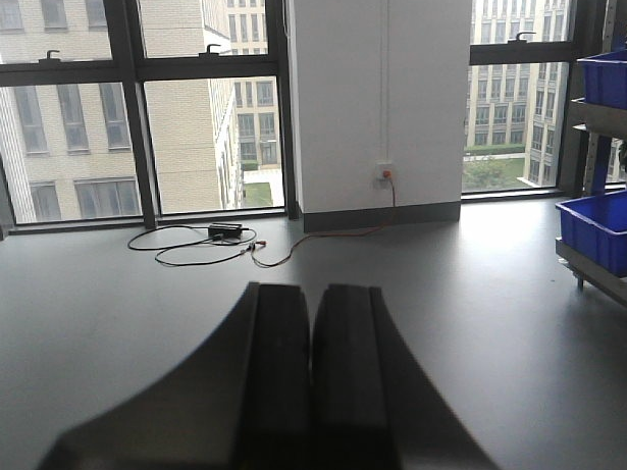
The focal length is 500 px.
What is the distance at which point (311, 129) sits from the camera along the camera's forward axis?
2488 millimetres

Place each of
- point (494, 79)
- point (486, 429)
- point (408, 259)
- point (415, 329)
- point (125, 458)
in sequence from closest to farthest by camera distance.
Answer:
1. point (125, 458)
2. point (486, 429)
3. point (415, 329)
4. point (408, 259)
5. point (494, 79)

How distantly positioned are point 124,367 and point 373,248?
49.19 inches

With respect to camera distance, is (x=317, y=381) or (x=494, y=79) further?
(x=494, y=79)

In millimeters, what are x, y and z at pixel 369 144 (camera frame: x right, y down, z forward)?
(286, -460, 2548)

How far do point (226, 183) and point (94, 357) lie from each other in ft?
4.52

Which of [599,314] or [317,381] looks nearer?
[317,381]

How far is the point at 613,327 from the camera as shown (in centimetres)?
174.6

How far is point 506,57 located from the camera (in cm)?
279.3

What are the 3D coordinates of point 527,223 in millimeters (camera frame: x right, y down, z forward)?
(1106, -60, 2659)

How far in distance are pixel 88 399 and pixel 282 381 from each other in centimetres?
163.4

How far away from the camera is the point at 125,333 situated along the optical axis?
1821mm

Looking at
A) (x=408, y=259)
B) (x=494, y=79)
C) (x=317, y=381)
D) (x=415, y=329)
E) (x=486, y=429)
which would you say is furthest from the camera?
(x=494, y=79)

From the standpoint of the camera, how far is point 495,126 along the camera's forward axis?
2.91m

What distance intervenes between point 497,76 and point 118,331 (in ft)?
7.65

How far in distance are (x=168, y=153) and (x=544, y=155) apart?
2.18 meters

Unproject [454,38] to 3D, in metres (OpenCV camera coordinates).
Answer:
(0.684, -0.958, 2.446)

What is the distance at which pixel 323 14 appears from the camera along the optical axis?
2.33 meters

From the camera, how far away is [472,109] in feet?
9.37

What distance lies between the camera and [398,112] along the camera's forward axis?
99.12 inches

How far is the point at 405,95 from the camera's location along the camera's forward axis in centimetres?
249.5

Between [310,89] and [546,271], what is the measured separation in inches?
52.45

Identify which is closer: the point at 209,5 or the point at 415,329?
the point at 415,329
